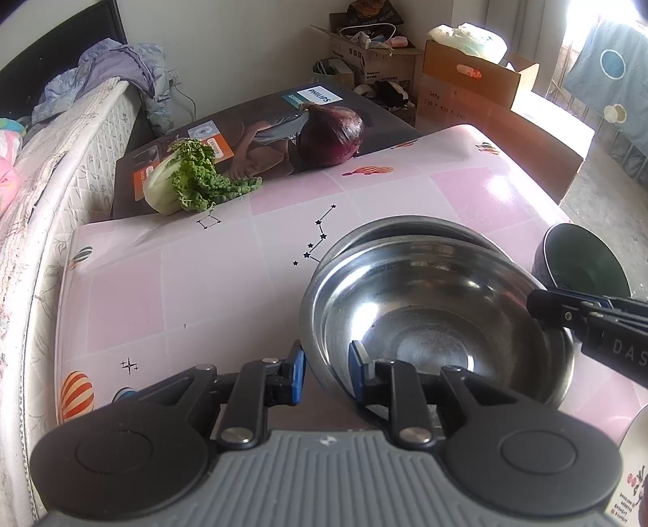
Which is nearer in depth, the surface at (436, 320) or the surface at (445, 133)?
=> That would be the surface at (436, 320).
How distant is the surface at (323, 178) from the surface at (445, 133)?
=> ~0.242 meters
Could you estimate how far the surface at (565, 160) is from the camera?
=> 0.580 meters.
I need the actual distance from the surface at (565, 160) to the surface at (342, 416), not the on-screen one.
=> approx 0.845 meters
